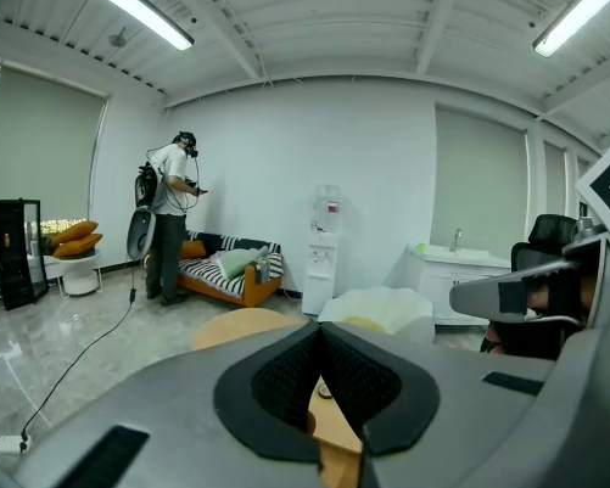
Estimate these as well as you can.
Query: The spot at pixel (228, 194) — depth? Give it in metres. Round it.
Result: 2.2
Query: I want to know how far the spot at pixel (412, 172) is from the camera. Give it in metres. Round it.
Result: 1.7
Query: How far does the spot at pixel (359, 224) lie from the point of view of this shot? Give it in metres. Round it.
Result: 1.9
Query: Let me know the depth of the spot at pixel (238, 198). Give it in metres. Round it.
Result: 2.2
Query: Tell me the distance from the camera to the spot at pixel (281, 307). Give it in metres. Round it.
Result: 1.9
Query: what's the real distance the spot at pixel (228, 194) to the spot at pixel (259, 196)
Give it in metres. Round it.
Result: 0.5
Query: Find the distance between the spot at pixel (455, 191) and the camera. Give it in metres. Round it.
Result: 1.6
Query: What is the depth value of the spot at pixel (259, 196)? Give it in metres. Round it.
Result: 2.1
